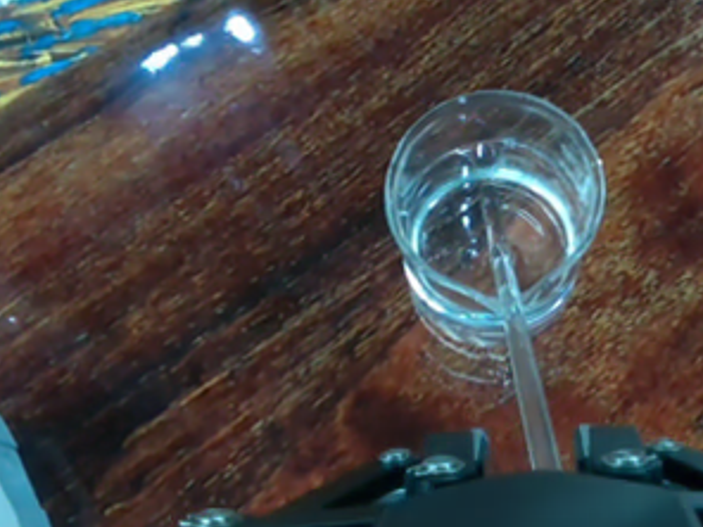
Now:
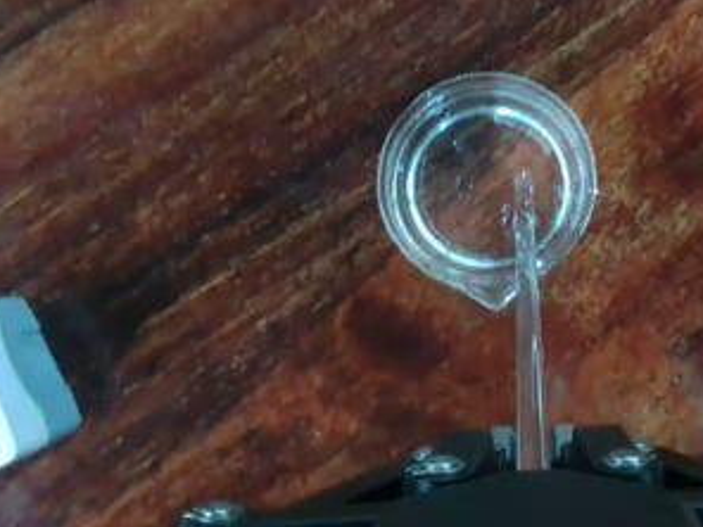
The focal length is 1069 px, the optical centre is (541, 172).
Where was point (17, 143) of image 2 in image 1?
[7, 257]
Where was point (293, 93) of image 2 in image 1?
[290, 189]
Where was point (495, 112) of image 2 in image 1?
[494, 175]
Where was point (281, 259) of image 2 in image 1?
[278, 356]
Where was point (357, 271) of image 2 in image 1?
[358, 363]
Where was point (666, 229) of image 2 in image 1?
[674, 297]
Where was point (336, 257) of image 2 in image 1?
[335, 349]
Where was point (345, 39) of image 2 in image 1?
[341, 135]
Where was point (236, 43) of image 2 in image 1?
[232, 147]
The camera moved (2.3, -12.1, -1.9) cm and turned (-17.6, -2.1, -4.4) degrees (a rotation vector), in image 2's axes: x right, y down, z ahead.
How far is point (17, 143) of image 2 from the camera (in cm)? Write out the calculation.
Same point in image 1: (7, 257)
Lens distortion: small
With the camera's turn undone = (7, 257) rotated by (17.6, 2.1, 4.4) degrees = (48, -115)
Parallax in y = -115 - 143 = -258 px
Pixels from centre = -115 - 172 = -287 px
Depth = (focal length * move down - pixels from centre * move ahead) / parallax = (1069 * (-12.1) - (-287) * (-1.9)) / (-258) = (-12934.9 - 545.3) / (-258) = -13480.2 / (-258) = 52.2 cm
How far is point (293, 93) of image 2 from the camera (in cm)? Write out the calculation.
Same point in image 1: (290, 189)
Lens distortion: small
With the camera's turn undone = (290, 189) rotated by (17.6, 2.1, 4.4) degrees = (333, -166)
Parallax in y = -166 - 93 = -259 px
Pixels from centre = -166 - 172 = -338 px
Depth = (focal length * move down - pixels from centre * move ahead) / parallax = (1069 * (-12.1) - (-338) * (-1.9)) / (-259) = (-12934.9 - 642.2) / (-259) = -13577.1 / (-259) = 52.4 cm
